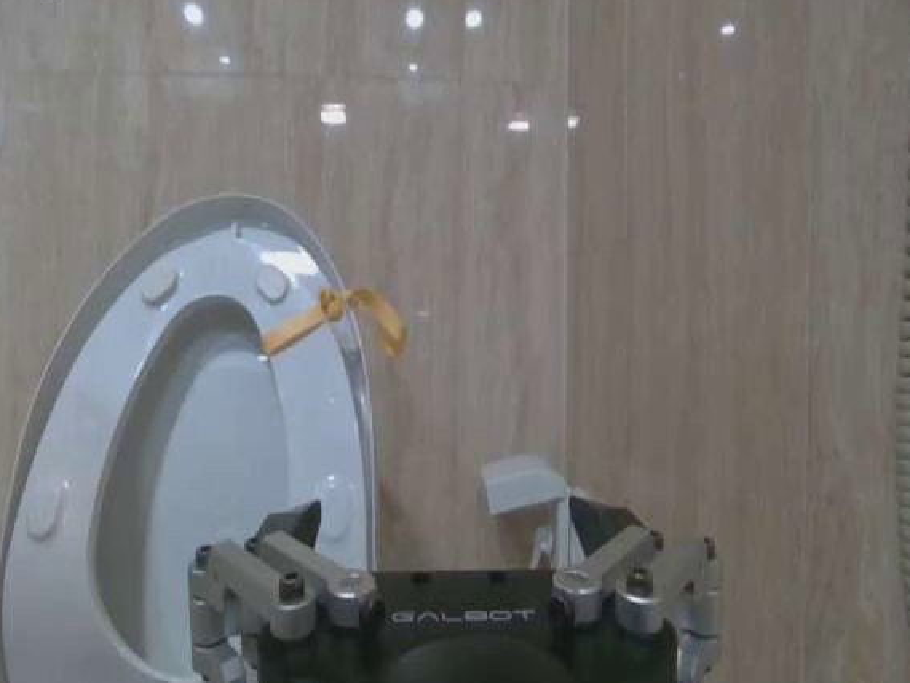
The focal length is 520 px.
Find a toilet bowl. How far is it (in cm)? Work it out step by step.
Location: (170, 436)
Endpoints: (18, 461), (372, 471)
Size in the image = sqrt((372 - 18)**2 + (471 - 461)**2) = 354 px
Physical size ~ 38.0 cm
Distance from the camera = focal length * physical size / size in the image = 520 * 38.0 / 354 = 55.8 cm
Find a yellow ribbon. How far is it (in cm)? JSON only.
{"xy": [336, 302], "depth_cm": 57.1}
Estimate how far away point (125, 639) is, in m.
0.536
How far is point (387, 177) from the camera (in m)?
0.861
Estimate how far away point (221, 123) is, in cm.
85.9
